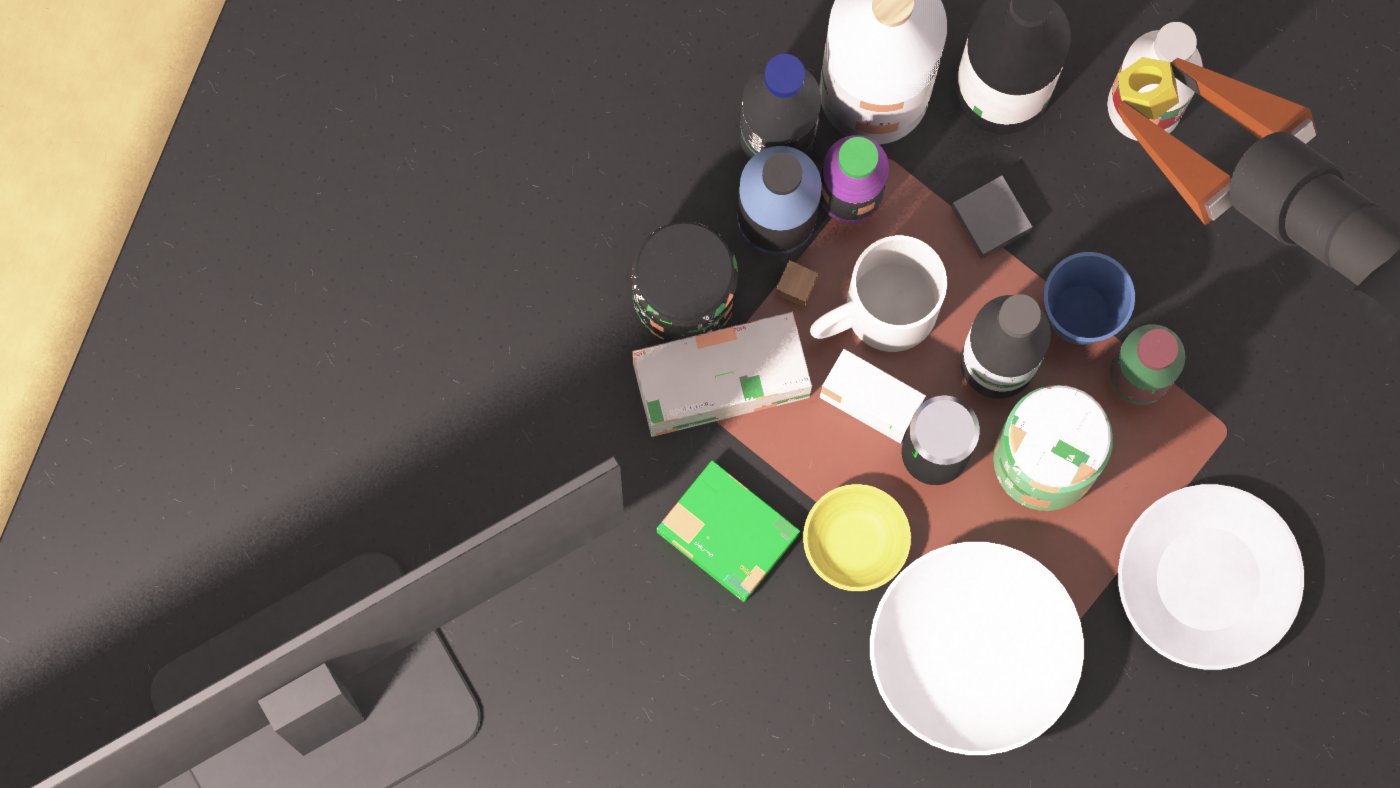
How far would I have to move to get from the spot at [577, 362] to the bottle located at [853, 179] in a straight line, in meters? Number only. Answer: 0.28
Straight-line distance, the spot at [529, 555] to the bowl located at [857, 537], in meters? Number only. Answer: 0.33
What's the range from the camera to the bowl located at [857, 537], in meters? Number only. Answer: 3.67
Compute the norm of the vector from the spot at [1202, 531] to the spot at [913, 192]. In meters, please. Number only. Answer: 0.35
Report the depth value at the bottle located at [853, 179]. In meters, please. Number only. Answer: 3.58
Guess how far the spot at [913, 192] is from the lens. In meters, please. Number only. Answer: 3.71
